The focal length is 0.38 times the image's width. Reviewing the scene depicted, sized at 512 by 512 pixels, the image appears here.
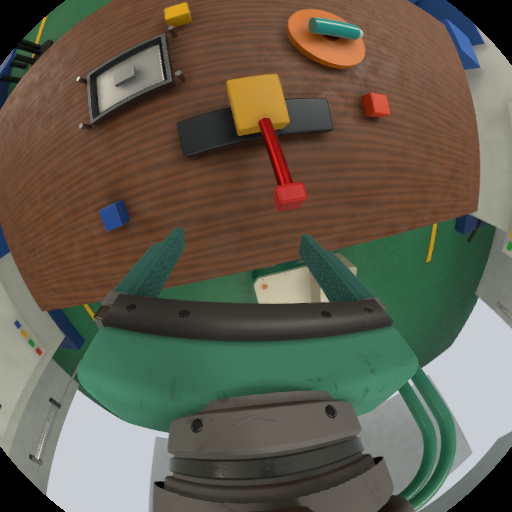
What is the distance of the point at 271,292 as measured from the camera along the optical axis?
4.079 ft

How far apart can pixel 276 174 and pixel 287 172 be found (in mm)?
14

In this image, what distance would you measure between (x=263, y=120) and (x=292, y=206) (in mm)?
132

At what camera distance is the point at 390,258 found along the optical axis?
150.4 centimetres

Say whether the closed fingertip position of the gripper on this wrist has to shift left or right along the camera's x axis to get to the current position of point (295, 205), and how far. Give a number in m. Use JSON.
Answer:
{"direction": "right", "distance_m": 0.060}

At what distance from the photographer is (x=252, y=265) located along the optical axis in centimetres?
42.9

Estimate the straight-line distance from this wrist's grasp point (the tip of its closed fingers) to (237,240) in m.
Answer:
0.195

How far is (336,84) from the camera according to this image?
0.263m

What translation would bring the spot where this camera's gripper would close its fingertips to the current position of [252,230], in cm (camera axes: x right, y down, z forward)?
(0.7, -3.5, 18.6)

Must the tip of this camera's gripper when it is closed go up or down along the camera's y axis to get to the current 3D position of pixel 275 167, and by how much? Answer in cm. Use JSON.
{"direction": "up", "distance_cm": 9.1}

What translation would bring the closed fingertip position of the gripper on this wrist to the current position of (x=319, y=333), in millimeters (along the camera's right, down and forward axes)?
(38, 46, -141)

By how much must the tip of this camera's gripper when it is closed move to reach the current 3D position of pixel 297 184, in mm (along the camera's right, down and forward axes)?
(60, -64, -4)

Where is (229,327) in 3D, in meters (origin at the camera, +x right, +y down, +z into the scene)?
(-0.010, 0.026, 0.066)

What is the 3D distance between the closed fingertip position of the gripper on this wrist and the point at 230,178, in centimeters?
19.2

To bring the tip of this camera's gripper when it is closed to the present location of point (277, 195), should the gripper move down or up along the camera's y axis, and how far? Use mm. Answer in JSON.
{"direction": "up", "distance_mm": 50}

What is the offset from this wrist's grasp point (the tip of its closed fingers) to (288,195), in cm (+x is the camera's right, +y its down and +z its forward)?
(4.9, -4.9, -0.5)

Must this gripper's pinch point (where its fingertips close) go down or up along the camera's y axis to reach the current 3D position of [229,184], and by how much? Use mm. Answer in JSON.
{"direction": "up", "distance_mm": 120}

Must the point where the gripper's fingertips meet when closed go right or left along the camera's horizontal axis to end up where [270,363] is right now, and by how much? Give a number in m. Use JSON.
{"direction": "right", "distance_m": 0.018}

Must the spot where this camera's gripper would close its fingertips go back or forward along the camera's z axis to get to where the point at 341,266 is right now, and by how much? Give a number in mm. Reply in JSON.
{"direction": "back", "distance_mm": 64}

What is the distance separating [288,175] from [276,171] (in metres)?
0.016
